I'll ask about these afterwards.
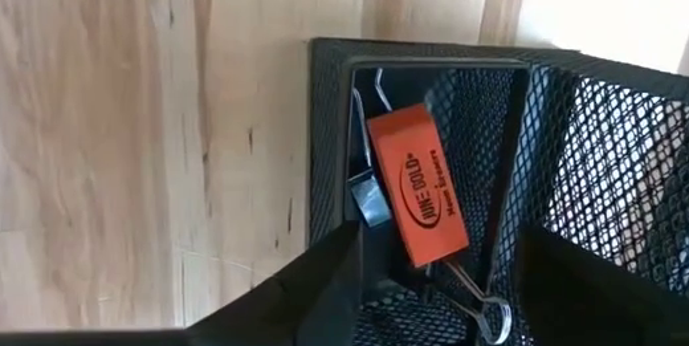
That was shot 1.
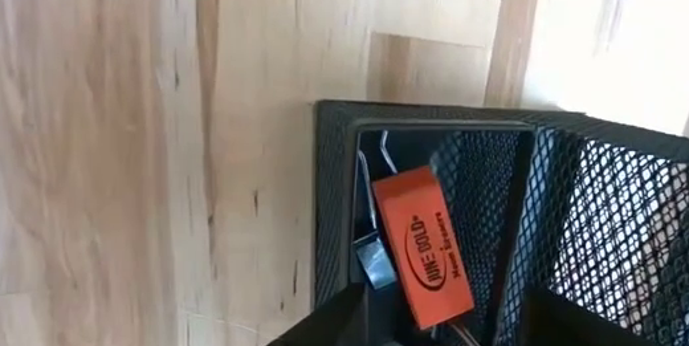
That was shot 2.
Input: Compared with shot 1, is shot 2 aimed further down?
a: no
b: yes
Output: a: no
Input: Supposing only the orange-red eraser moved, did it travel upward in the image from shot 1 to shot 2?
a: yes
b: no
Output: b: no
